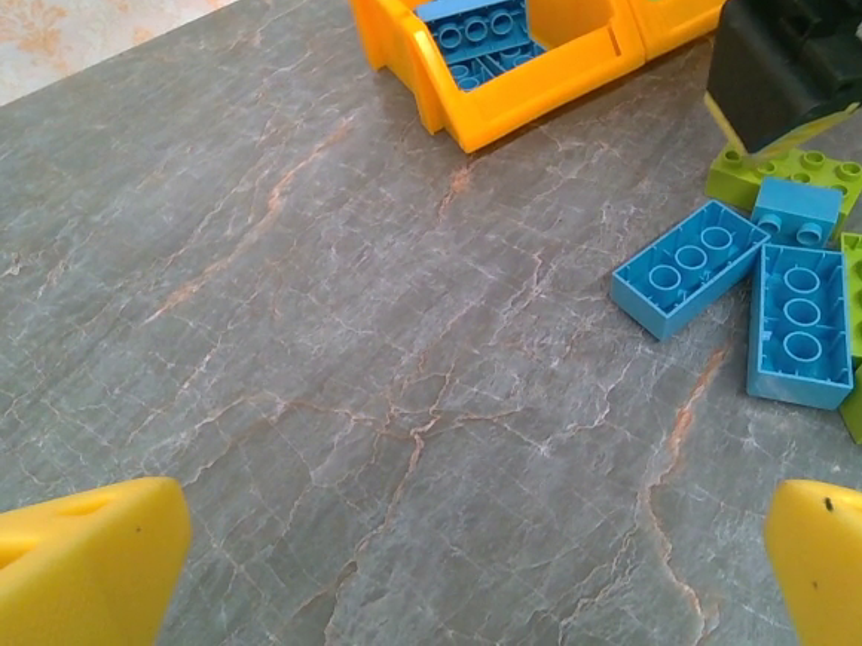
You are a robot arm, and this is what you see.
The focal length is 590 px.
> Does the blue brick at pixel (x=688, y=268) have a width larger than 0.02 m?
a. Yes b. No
a.
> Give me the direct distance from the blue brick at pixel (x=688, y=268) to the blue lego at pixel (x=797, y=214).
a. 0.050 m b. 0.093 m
a.
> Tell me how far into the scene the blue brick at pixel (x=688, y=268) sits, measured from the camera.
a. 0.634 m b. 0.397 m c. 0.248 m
c.
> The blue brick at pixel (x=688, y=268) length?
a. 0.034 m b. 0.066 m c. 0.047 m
b.
